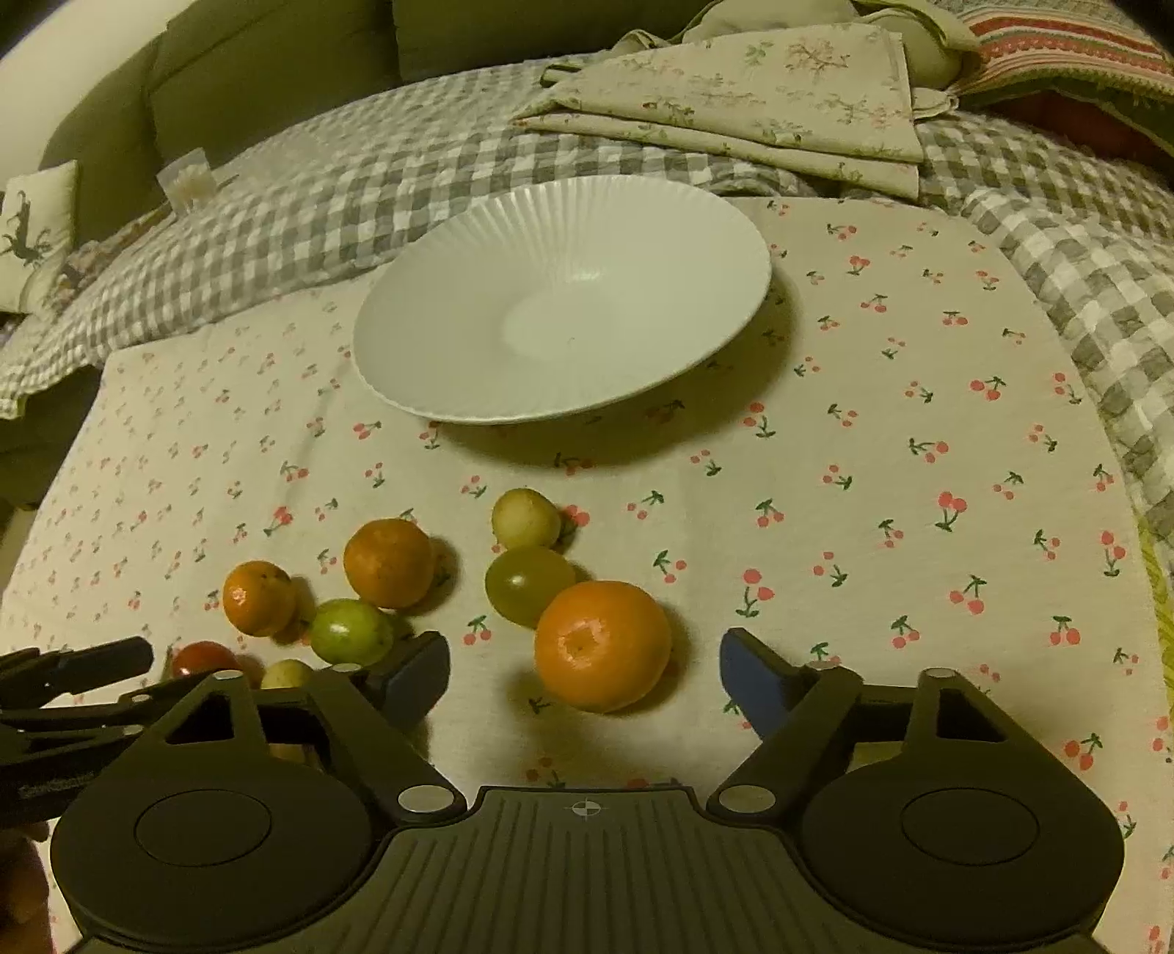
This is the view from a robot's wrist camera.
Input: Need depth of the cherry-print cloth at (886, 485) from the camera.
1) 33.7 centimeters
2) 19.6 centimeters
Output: 2)
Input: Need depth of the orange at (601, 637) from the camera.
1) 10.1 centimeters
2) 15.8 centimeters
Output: 2)
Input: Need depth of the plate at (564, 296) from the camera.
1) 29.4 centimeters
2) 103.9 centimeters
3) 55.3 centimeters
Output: 1)
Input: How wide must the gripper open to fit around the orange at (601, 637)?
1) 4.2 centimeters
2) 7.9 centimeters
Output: 1)
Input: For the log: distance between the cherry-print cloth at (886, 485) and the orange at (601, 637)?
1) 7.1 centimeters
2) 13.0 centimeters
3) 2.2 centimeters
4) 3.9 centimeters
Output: 2)
